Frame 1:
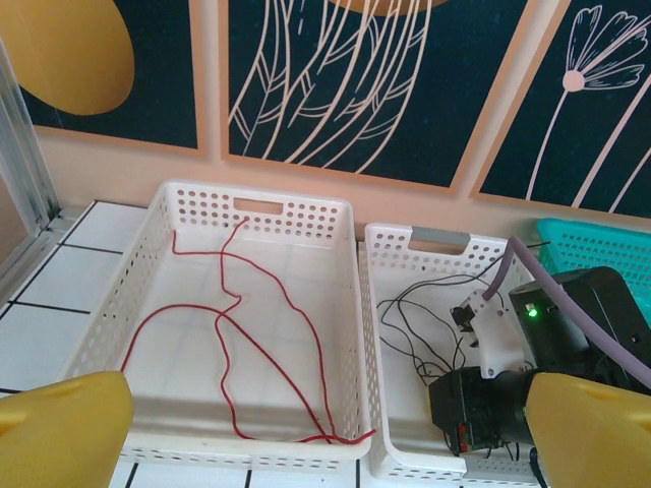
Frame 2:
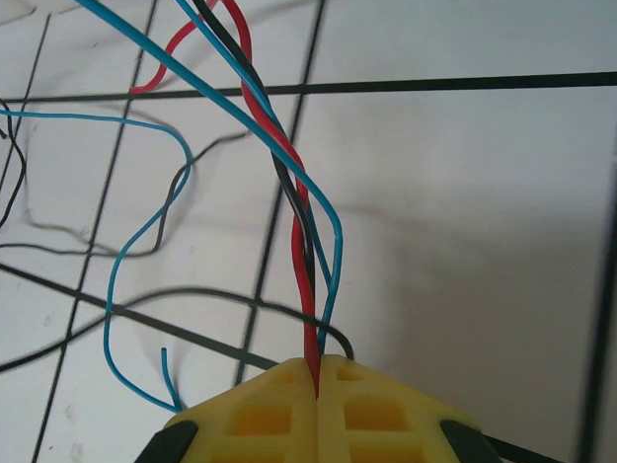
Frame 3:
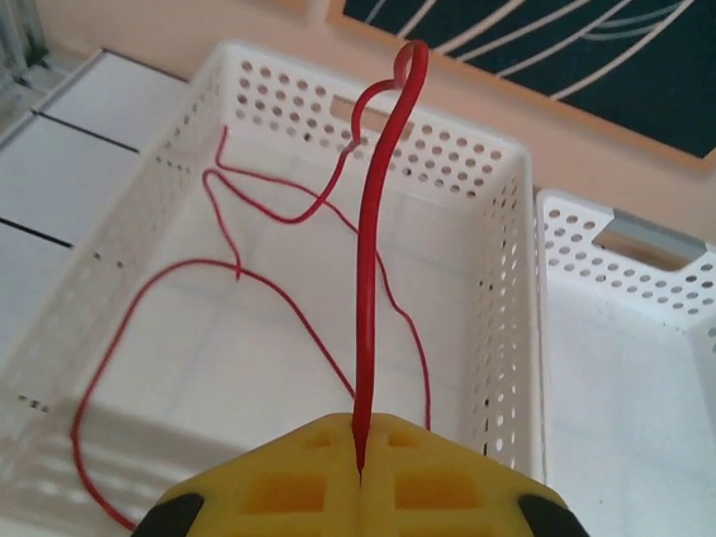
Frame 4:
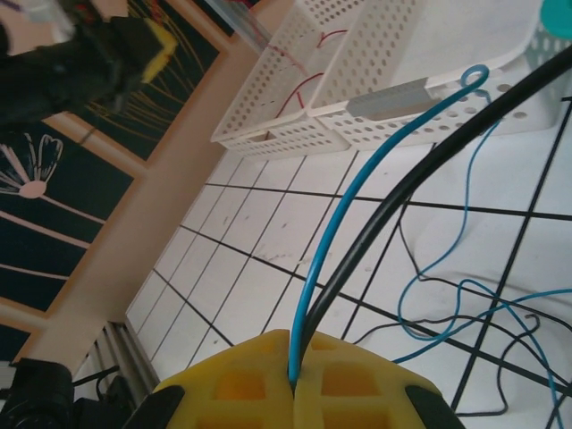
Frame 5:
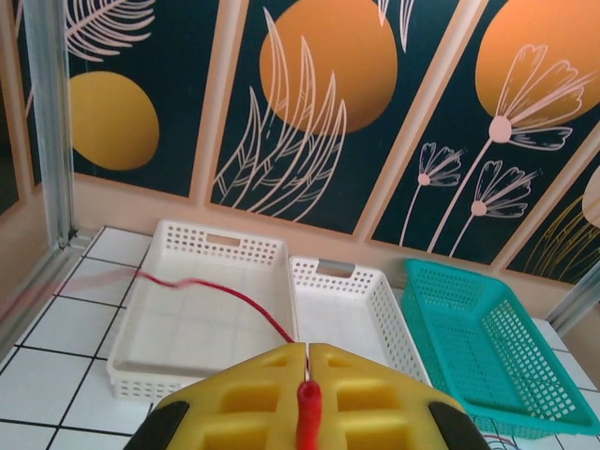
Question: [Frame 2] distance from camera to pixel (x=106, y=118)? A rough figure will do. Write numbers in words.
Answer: Twenty centimetres.

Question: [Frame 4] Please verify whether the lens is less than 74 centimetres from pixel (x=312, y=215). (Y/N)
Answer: Y.

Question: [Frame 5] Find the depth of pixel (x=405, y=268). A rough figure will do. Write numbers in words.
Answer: Eighty-six centimetres.

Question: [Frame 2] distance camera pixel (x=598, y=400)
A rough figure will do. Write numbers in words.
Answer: Nine centimetres.

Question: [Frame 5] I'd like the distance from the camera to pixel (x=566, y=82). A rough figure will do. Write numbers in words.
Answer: Sixty-three centimetres.

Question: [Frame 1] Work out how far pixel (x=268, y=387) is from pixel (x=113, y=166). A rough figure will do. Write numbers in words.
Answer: Thirty-eight centimetres.

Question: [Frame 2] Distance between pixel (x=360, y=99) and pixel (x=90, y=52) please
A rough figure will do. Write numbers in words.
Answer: Seventeen centimetres.

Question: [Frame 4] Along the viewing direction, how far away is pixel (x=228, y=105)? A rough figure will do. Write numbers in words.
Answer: Eighty-three centimetres.

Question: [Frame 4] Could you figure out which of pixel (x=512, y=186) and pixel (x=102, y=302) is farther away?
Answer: Pixel (x=102, y=302).

